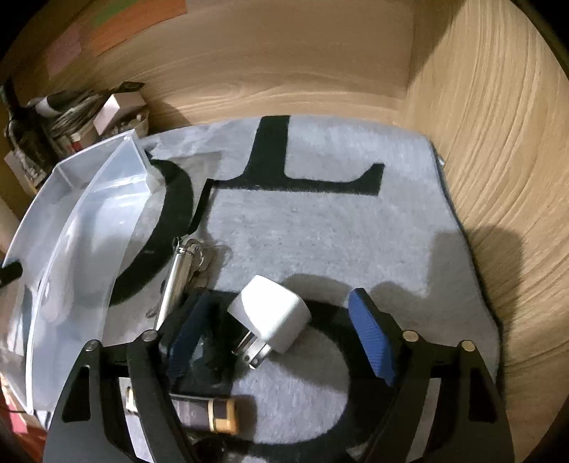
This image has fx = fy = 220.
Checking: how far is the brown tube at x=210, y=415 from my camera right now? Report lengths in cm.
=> 8.7 cm
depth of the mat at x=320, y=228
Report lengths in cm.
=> 17.1 cm
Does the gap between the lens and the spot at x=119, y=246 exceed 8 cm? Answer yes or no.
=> Yes
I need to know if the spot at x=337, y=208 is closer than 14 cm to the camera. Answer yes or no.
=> No
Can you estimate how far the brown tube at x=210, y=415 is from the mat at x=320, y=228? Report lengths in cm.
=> 15.2 cm
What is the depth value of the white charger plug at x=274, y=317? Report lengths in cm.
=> 10.3 cm
